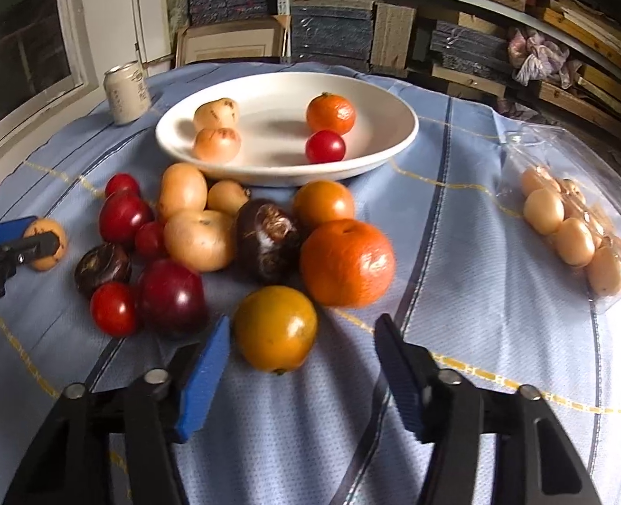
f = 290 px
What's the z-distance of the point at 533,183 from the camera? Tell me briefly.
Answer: About 20.7 centimetres.
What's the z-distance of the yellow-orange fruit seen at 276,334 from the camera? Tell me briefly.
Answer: About 11.5 centimetres.
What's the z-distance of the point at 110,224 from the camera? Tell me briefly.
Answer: About 15.9 centimetres.
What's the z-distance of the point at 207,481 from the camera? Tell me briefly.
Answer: About 9.2 centimetres.
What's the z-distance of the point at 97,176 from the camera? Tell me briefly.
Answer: About 22.7 centimetres.
